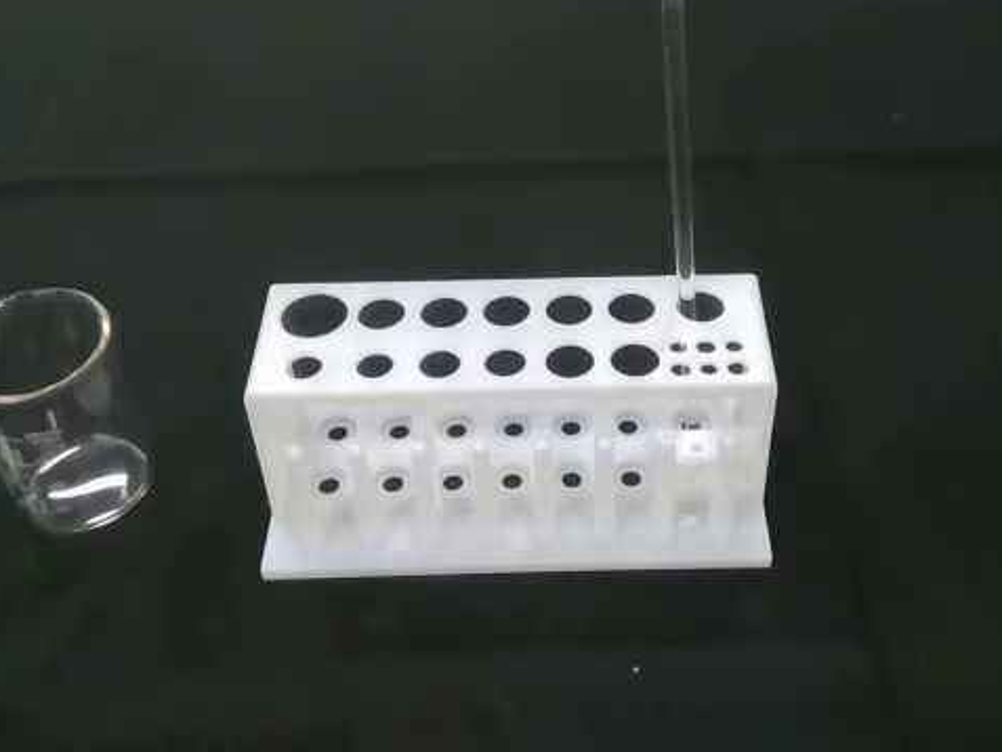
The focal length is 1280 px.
Query: Not the length, the width: how wide is the rack (cm)? No need to be exact. Just the number.
Result: 13
Query: how long the rack is (cm)? No need to be exact. Just the number.
Result: 23
